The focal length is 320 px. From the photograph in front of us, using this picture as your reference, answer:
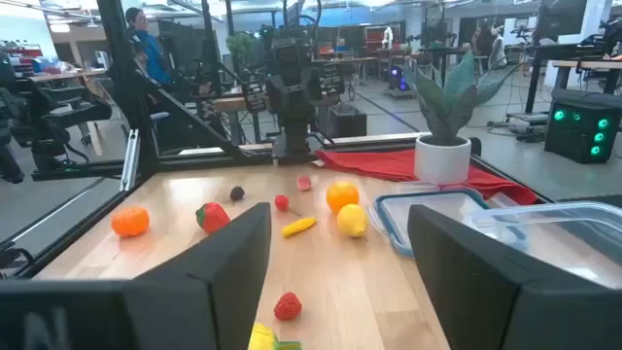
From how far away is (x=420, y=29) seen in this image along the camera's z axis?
4.150 m

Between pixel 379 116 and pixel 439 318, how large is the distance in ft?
12.610

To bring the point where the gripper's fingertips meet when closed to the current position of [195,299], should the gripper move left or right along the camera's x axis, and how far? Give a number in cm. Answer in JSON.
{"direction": "left", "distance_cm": 3.0}

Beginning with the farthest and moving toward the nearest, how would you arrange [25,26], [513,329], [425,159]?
1. [25,26]
2. [425,159]
3. [513,329]

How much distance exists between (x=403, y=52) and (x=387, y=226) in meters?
4.295

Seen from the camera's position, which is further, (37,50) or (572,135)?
(37,50)

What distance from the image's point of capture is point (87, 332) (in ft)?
0.117

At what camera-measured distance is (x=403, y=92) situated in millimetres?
4327

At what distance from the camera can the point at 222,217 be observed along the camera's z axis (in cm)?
47.9

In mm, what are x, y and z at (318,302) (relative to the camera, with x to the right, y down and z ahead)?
(8, 135, 331)

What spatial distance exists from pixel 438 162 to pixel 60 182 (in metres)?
0.875

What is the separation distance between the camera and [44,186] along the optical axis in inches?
30.16

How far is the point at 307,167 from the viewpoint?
0.728 m

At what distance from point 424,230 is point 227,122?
88.42 inches

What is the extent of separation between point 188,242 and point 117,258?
0.094m

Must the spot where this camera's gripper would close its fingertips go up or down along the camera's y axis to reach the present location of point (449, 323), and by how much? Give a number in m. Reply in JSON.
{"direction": "down", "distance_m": 0.021}

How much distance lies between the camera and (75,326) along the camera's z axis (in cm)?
3.5

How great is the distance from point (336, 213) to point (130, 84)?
54.4 centimetres

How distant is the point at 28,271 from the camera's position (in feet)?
1.332

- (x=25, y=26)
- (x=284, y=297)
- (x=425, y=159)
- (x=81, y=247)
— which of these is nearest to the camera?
(x=284, y=297)

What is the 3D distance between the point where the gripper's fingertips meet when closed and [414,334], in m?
0.231

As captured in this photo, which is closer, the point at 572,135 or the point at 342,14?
the point at 572,135

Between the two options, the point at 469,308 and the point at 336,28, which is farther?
the point at 336,28

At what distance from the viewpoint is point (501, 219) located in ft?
1.144

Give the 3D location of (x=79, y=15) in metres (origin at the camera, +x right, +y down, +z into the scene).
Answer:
(-2.783, -1.915, 3.769)

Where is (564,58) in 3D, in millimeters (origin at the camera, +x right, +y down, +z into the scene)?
(2618, -1187, 3223)

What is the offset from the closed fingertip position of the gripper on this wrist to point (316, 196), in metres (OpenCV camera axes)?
(0.001, 0.023, 0.469)
